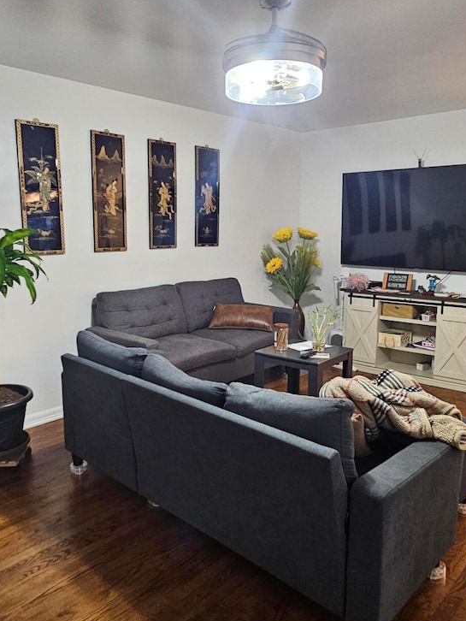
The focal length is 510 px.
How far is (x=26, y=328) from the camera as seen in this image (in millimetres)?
3681

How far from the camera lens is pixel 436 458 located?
191 centimetres

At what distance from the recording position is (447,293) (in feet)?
15.5

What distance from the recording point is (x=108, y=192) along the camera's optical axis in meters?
4.08

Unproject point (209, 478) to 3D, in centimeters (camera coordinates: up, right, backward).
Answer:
(-69, -9, -210)

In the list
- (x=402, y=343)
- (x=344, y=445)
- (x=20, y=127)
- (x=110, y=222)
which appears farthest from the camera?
(x=402, y=343)

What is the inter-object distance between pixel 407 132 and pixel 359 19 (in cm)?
271

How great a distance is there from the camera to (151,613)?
1.95 m

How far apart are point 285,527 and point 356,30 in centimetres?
251

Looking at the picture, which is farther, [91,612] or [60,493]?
[60,493]

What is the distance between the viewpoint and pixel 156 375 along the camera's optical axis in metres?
2.42

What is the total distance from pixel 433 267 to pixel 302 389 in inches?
70.6

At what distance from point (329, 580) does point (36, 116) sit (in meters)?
3.39

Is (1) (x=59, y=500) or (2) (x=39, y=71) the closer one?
(1) (x=59, y=500)

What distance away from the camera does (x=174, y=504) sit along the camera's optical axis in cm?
233

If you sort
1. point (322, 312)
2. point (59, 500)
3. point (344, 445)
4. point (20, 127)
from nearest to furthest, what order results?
1. point (344, 445)
2. point (59, 500)
3. point (20, 127)
4. point (322, 312)

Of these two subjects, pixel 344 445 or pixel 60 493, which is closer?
pixel 344 445

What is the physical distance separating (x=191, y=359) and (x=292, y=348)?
78cm

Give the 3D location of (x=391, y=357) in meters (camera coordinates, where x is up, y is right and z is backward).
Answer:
(-0.49, 1.64, -5.29)

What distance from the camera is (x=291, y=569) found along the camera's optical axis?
188 centimetres

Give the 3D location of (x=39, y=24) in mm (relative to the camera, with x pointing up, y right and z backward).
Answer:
(1515, -1023, -2658)

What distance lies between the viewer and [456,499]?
6.91 feet

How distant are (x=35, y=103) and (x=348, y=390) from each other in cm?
295
